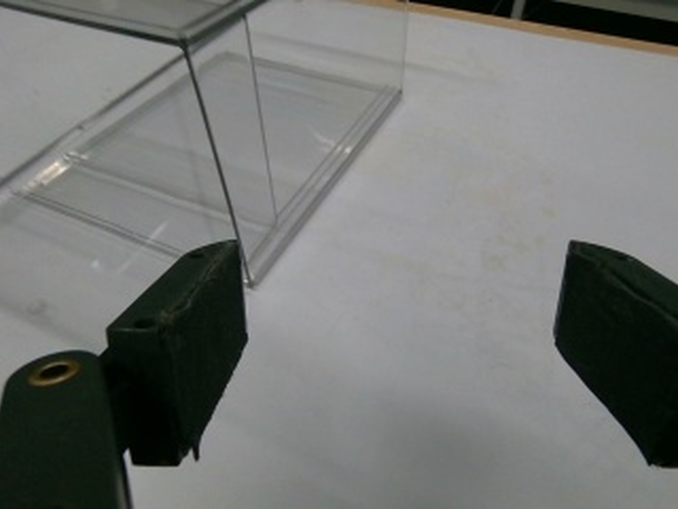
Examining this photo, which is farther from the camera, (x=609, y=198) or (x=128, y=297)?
(x=609, y=198)

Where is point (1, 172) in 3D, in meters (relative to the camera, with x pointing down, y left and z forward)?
(-0.042, 0.172, 0.243)

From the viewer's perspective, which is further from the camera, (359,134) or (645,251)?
(359,134)

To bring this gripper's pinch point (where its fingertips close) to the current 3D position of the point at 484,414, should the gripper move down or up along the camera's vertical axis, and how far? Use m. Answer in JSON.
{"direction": "down", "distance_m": 0.053}

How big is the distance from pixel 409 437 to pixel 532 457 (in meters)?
0.043

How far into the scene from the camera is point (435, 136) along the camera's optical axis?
0.930 ft

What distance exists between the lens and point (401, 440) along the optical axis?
0.162 metres

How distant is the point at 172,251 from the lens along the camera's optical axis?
227mm

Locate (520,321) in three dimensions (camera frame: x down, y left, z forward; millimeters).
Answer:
(29, -78, 193)

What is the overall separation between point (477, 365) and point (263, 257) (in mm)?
106

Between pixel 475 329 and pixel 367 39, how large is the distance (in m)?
0.155

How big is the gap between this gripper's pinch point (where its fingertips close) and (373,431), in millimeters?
78

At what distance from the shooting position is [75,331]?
199 mm

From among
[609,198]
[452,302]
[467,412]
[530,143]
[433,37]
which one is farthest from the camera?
[433,37]

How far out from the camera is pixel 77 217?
0.800 feet

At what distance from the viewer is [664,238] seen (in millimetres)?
222

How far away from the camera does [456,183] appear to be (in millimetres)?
254

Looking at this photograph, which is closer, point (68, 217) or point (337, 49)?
point (337, 49)

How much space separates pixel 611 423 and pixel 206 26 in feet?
0.622

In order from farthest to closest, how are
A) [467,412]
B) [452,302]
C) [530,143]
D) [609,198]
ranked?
1. [530,143]
2. [609,198]
3. [452,302]
4. [467,412]

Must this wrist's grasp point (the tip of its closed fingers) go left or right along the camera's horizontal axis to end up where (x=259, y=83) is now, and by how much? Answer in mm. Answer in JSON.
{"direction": "left", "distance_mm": 43}

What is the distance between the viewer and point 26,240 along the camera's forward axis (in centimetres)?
23.5

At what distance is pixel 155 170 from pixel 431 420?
19.9 cm

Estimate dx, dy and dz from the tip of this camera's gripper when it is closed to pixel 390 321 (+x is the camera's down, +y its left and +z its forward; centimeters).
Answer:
(2.2, -0.7, 8.4)

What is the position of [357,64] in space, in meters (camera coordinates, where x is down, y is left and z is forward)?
(-0.096, -0.009, 0.232)

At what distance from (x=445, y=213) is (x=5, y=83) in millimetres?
214

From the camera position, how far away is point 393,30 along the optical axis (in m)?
0.264
